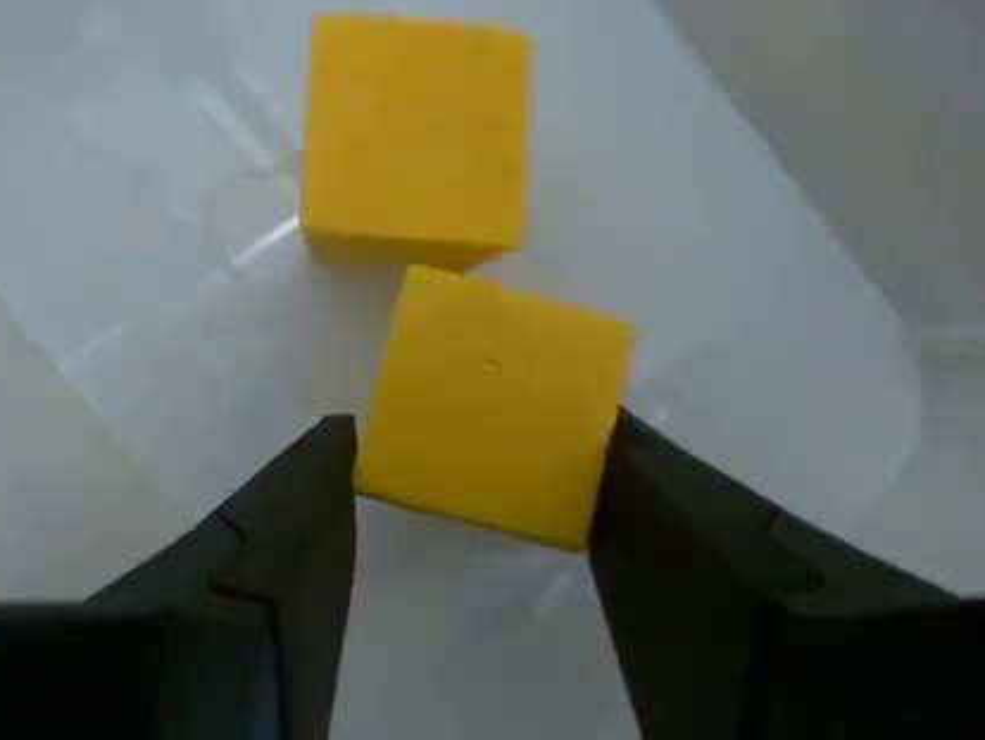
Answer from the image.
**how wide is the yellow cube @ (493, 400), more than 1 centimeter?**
yes

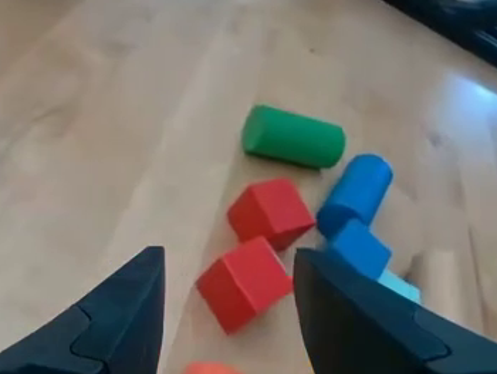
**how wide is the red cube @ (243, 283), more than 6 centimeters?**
no

